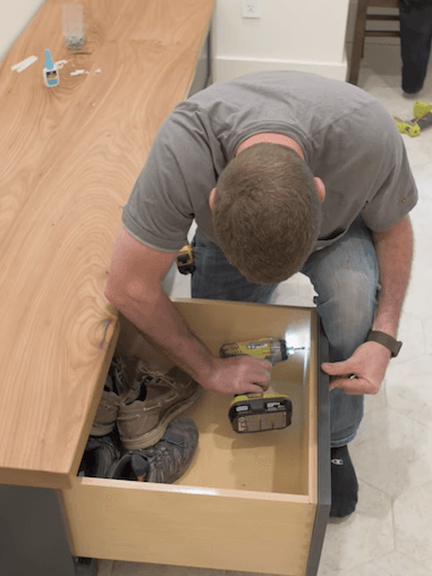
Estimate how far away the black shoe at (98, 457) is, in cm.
131.7
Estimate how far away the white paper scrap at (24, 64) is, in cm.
188.9
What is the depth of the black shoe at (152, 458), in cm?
134.7
